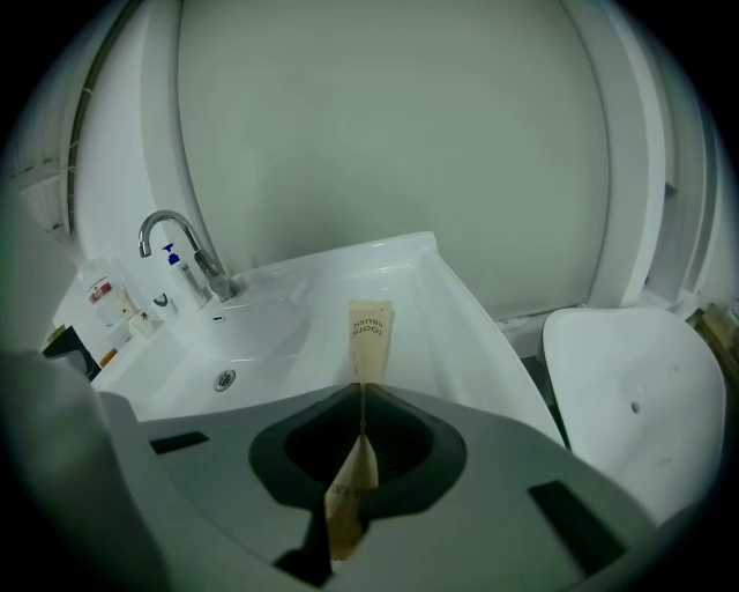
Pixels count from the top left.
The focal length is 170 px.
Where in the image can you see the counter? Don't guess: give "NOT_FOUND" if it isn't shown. (456, 328)
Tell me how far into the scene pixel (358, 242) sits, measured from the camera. 489mm
